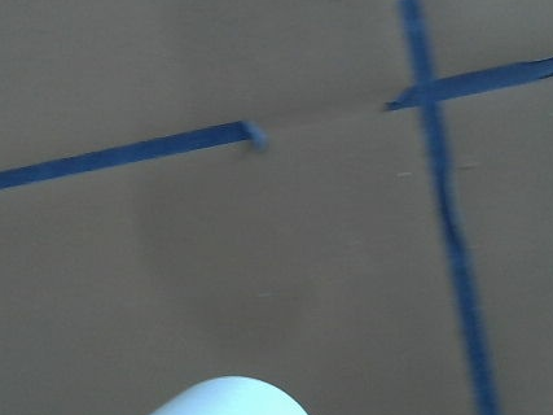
<question>Checking: how far is the point at 219,3 from my camera right now?</question>
<answer>Depth: 30.6 cm.</answer>
<question>Work out how far the point at 20,398 is from the camera's viewpoint.</question>
<answer>Looks like 33.7 cm.</answer>
<question>what depth is the point at 66,406 at</question>
<answer>That's 33.0 cm.</answer>
<question>How much is the distance from the point at 66,406 to the point at 156,252?</question>
<answer>Roughly 10.2 cm in a straight line.</answer>
